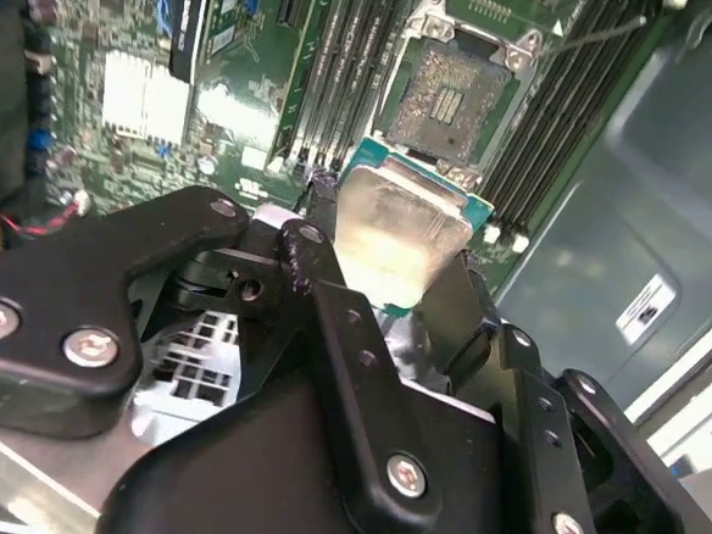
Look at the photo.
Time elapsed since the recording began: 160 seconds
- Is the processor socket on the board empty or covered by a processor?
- The socket is empty.
- Compute the depth of the point at x=644, y=309 in camera coordinates. A rough figure will do. Tell me briefly.
- The point at x=644, y=309 sits 0.21 m from the camera.
- Point x=541, y=510 is how far from the camera? A rough figure will do. Tell me briefly.
- Point x=541, y=510 appears at a camera distance of 0.07 m.
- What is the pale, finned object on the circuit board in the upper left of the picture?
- A heatsink
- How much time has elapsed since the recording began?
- 160 seconds
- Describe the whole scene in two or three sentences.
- A black mechanical gripper with exposed screws holds a square processor with a shiny metal top and green edges. Behind it is a green circuit board with a socket, rows of dark slots and a pale finned heatsink. A grey metal surface with a white label is on the right.
